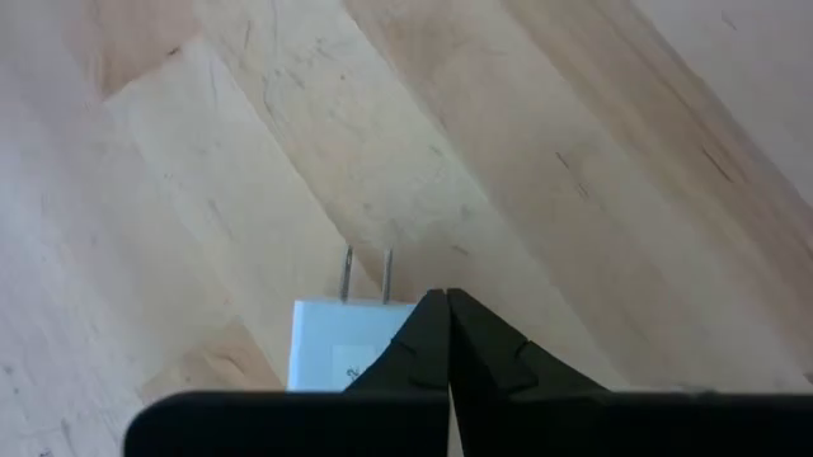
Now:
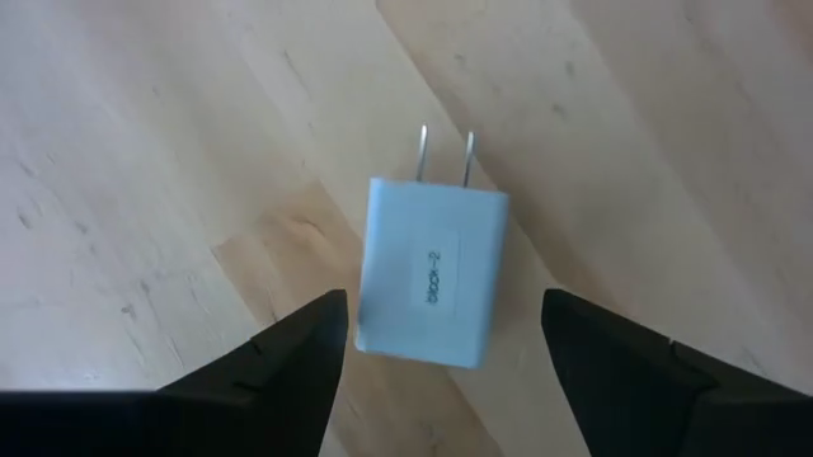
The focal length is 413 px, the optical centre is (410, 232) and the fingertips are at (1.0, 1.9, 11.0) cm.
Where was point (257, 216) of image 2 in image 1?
[181, 354]
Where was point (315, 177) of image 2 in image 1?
[236, 313]
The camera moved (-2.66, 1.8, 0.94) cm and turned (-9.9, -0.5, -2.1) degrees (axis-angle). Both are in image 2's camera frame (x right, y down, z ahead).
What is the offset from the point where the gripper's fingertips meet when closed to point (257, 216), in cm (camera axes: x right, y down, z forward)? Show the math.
Same point in image 1: (181, 354)
Lens distortion: small
Corrected for the turn = (181, 354) rotated by (9.9, 0.5, 2.1) degrees = (190, 271)
Disparity in x = 190 - 257 = -67 px
Pixels from centre = 190 - 410 = -220 px
Depth = (focal length * move right - pixels from centre * move ahead) / disparity = (413 * (-2.66) - (-220) * 0.94) / (-67) = (-1098.58 - (-206.8)) / (-67) = -891.78 / (-67) = 13.3 cm
Right of the camera = (x - centre x) * depth / focal length = (257 - 410) * 13.3 / 413 = -4.9 cm
Down from the camera = (y - centre y) * depth / focal length = (216 - 232) * 13.3 / 413 = -0.5 cm
Offset = (right, down, depth) - fingertips = (-4.9, -0.5, 13.3) - (1.0, 1.9, 11.0) = (-5.9, -2.4, 2.3) cm
Is that point where the fingertips would close? no
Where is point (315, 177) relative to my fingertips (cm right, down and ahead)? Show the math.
Same point in image 1: (236, 313)
Lens distortion: small
Corrected for the turn = (236, 313) rotated by (9.9, 0.5, 2.1) degrees = (242, 234)
Disparity in x = 242 - 315 = -73 px
Pixels from centre = 242 - 410 = -168 px
Depth = (focal length * move right - pixels from centre * move ahead) / disparity = (413 * (-2.66) - (-168) * 0.94) / (-73) = (-1098.58 - (-157.92)) / (-73) = -940.66 / (-73) = 12.9 cm
Right of the camera = (x - centre x) * depth / focal length = (315 - 410) * 12.9 / 413 = -3.0 cm
Down from the camera = (y - centre y) * depth / focal length = (177 - 232) * 12.9 / 413 = -1.7 cm
Offset = (right, down, depth) - fingertips = (-3.0, -1.7, 12.9) - (1.0, 1.9, 11.0) = (-4.0, -3.6, 1.9) cm
Is that point where the fingertips would close? no
